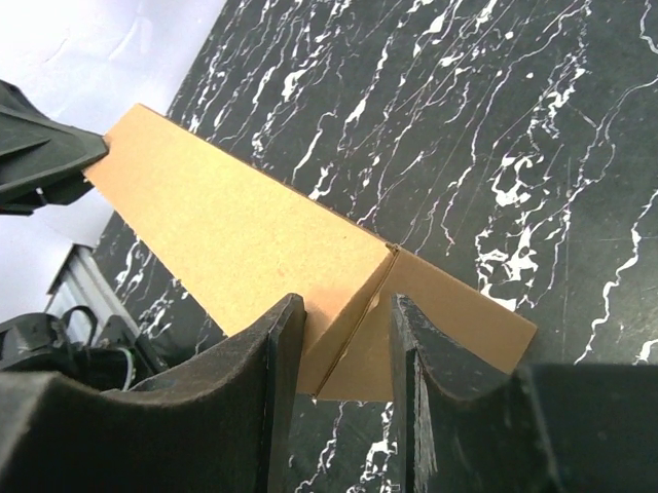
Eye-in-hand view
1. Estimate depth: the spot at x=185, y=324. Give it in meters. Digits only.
0.521
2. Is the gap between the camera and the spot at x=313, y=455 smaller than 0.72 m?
Yep
